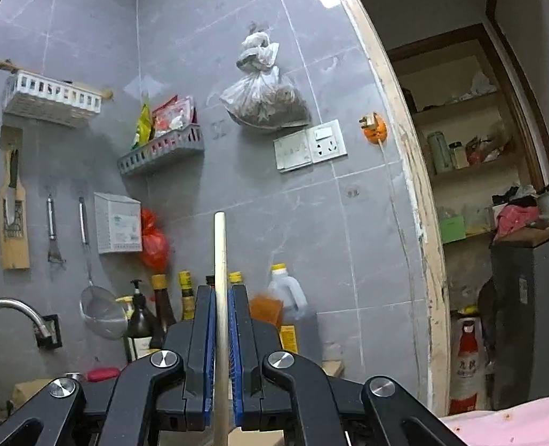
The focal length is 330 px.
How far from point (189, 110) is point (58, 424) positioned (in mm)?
913

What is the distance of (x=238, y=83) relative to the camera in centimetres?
74.5

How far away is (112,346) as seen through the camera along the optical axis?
747mm

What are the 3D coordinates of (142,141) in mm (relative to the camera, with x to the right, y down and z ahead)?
(-372, -233, 863)

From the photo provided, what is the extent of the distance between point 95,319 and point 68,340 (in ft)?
0.297

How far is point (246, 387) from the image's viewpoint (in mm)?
77

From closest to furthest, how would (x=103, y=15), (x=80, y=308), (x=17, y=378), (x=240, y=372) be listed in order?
(x=240, y=372)
(x=17, y=378)
(x=80, y=308)
(x=103, y=15)

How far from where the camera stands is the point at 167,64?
3.159ft

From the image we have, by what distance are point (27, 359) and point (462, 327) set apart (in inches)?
70.22

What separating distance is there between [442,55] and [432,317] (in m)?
1.834

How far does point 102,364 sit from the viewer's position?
27.75 inches

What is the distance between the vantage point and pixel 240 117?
73.4 cm

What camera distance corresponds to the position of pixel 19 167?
59.7 centimetres

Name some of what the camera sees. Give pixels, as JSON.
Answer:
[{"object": "wooden chopstick", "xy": [220, 259]}]

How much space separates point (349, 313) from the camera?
711 millimetres

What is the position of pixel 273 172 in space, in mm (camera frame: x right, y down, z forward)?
(-2, -122, 796)

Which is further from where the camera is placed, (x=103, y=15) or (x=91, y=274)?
(x=103, y=15)

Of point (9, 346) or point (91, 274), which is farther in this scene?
point (91, 274)
